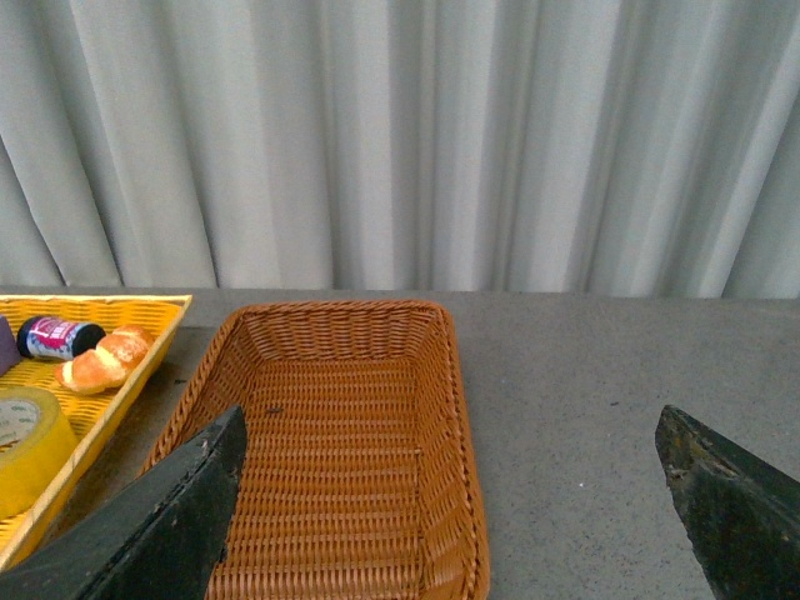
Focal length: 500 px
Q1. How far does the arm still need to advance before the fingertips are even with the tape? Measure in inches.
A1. ~8.1 inches.

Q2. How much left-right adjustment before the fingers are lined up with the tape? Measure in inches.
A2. Left by 11.5 inches.

